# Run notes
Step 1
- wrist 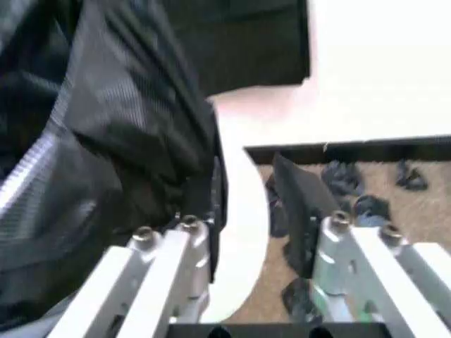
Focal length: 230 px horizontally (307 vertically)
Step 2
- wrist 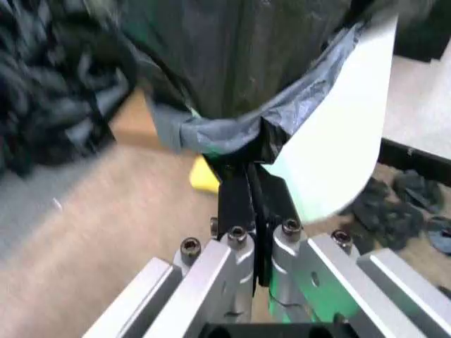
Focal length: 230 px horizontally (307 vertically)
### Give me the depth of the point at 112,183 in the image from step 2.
It's 625 mm away.

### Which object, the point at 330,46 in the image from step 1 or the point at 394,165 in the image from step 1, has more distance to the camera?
Looks like the point at 394,165 in the image from step 1.

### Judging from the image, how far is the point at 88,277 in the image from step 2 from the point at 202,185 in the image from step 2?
About 289 mm.

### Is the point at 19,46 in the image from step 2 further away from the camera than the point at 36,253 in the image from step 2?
yes

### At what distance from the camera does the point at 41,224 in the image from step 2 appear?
Approximately 579 mm.

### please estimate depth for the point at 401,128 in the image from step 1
Around 433 mm.

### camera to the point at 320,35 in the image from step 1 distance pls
Depth: 372 mm.

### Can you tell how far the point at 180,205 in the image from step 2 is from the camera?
Around 560 mm.

